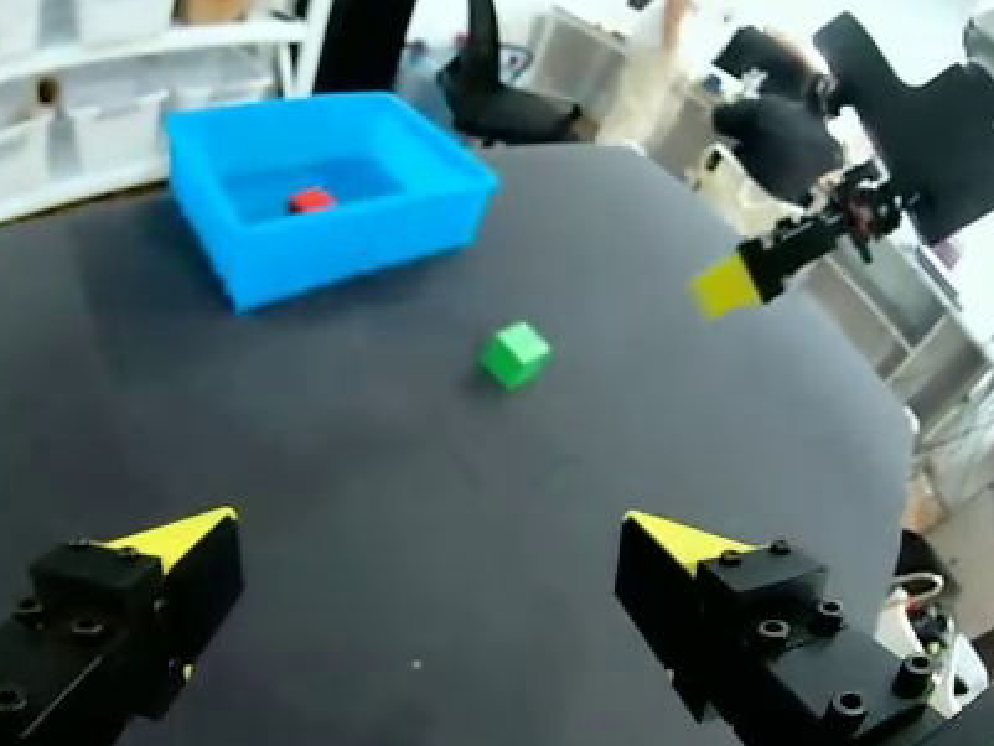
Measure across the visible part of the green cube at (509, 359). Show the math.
Actual size: about 4.7 cm
Opposite edges: (489, 380), (536, 333)
Size in pixels = sqrt((536 - 489)^2 + (380 - 333)^2) = 66 px
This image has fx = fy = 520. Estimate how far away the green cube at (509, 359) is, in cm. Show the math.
Depth = focal length * actual size / size in pixels = 520 * 4.7 / 66 = 37.0 cm
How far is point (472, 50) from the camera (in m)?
1.48
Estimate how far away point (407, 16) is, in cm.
157.7
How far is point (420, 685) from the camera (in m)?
0.21
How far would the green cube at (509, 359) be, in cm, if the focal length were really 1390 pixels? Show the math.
Depth = focal length * actual size / size in pixels = 1390 * 4.7 / 66 = 99.0 cm
